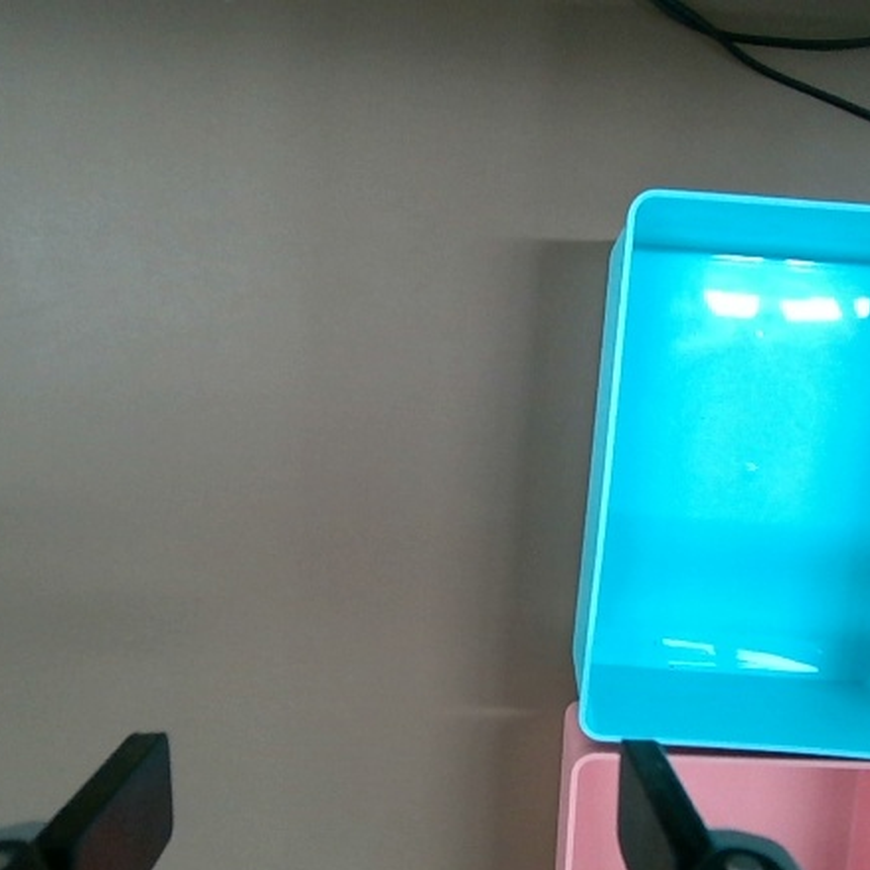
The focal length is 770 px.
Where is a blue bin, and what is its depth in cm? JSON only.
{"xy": [606, 475], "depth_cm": 44.8}
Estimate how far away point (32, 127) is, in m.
0.515
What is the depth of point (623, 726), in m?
0.466
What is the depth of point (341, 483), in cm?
54.4
